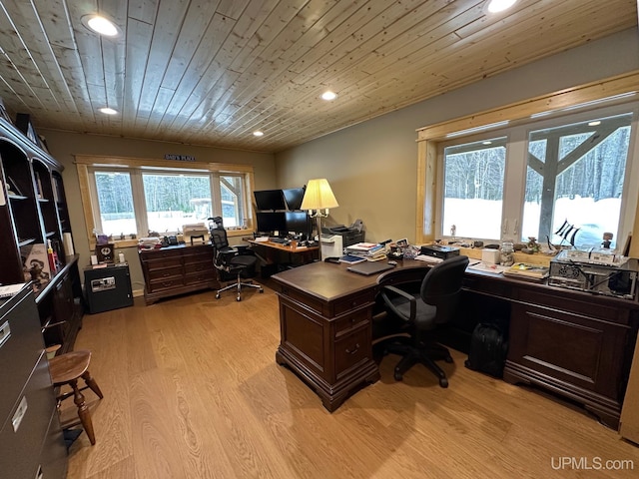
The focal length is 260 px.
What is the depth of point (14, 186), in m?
2.227
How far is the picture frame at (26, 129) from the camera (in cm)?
263.5
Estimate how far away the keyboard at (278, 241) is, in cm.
425.4
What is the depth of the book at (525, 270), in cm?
195.9
